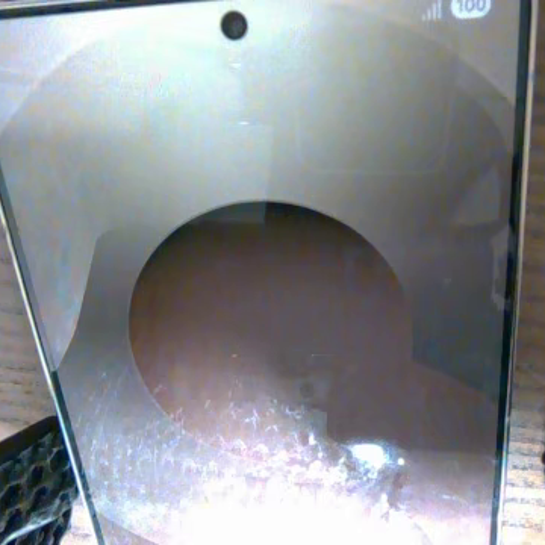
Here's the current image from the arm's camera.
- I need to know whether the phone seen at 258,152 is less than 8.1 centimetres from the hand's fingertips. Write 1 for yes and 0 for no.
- 1
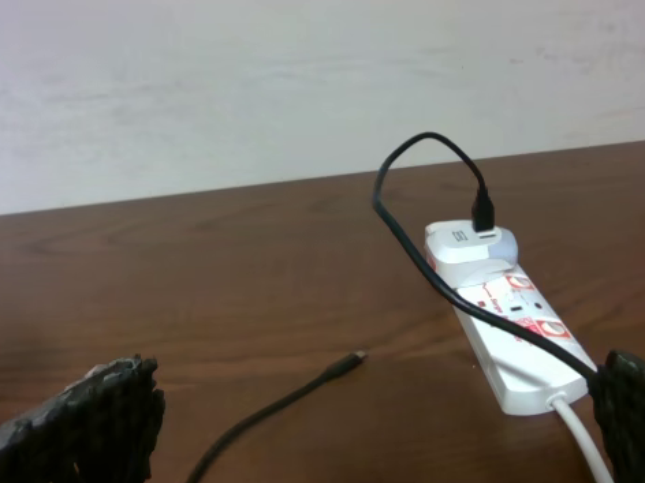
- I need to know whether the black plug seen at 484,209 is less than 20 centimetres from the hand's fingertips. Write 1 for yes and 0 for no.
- 0
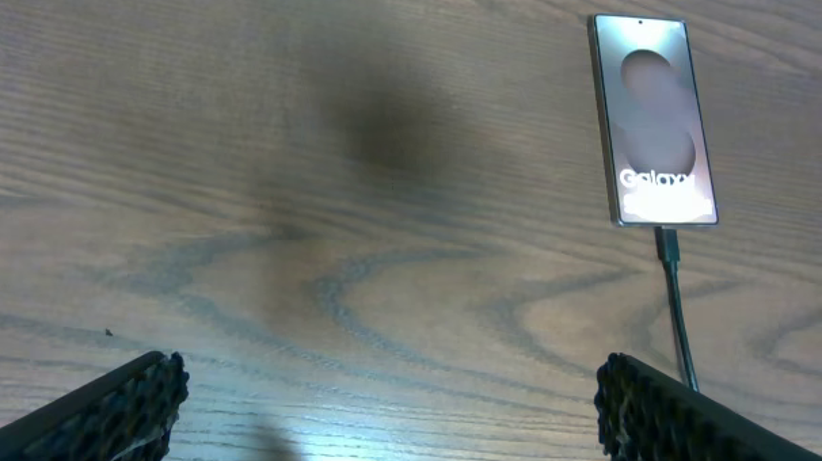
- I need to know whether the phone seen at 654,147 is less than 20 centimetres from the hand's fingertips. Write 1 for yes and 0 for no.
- 0
